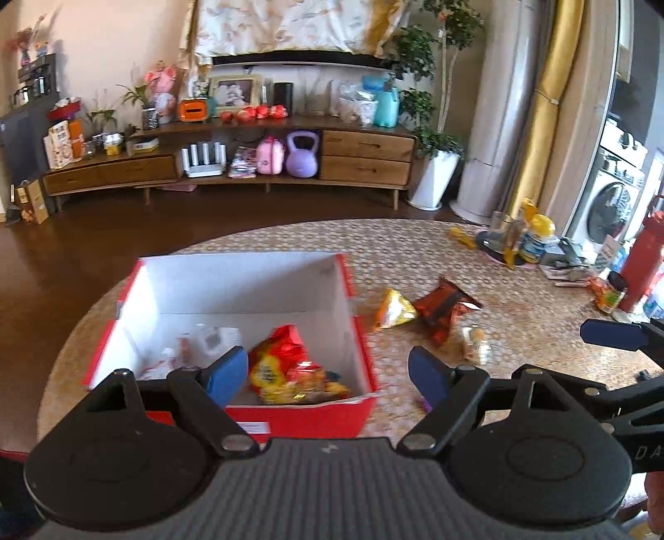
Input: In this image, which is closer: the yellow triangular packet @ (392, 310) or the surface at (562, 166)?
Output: the yellow triangular packet @ (392, 310)
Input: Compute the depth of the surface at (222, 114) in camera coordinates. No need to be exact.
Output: 151 cm
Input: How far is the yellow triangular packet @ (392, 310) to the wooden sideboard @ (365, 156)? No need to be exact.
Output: 137 cm
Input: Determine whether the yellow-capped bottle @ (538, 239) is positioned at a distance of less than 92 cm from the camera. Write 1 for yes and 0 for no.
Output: 1
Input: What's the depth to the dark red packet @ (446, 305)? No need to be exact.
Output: 43 cm
